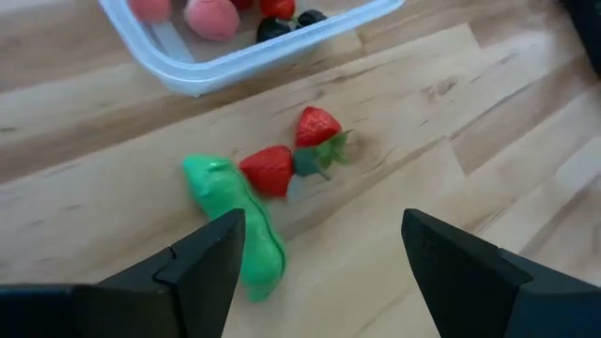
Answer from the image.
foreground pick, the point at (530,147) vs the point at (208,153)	point at (208,153)
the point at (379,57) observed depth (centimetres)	26.7
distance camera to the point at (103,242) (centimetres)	16.3
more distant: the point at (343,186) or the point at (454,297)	point at (343,186)
